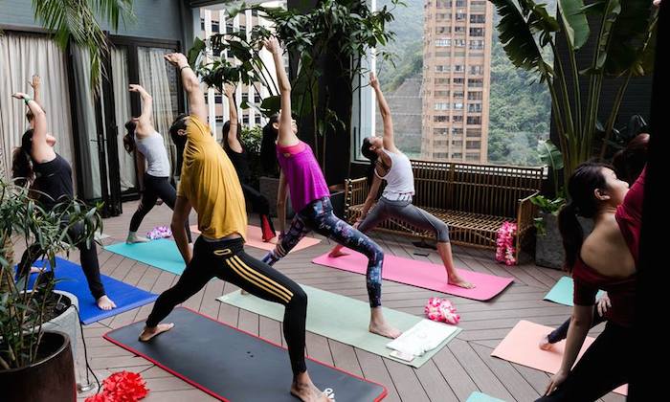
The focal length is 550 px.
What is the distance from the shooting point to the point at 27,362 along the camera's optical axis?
88.7 inches

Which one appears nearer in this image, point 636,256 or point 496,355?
point 636,256

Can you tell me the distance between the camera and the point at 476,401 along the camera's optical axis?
281 cm

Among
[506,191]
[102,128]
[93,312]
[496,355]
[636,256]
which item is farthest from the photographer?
[102,128]

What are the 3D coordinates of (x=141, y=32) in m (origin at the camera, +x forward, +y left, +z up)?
(8.12, 2.88, 2.51)

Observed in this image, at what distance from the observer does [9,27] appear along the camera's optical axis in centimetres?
657

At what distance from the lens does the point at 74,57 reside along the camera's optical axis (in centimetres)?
702

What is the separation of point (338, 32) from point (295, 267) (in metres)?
2.67

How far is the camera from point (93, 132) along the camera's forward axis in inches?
299

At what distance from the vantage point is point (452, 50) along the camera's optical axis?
20.3 ft

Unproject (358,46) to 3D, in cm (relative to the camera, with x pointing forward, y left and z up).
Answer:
(601, -26, 170)

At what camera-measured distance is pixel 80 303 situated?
13.7 ft

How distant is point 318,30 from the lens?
234 inches

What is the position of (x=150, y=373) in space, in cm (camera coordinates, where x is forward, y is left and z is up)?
(315, 106, -100)

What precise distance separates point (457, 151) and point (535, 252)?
162cm

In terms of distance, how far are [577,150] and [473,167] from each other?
4.68 ft

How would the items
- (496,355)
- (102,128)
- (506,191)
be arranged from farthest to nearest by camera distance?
(102,128), (506,191), (496,355)

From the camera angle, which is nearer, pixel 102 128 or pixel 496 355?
pixel 496 355

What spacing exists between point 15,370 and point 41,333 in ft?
0.85

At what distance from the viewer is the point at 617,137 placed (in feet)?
15.8

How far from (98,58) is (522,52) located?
3.31 metres

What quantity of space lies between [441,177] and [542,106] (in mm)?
1295

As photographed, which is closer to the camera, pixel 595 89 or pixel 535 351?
pixel 535 351
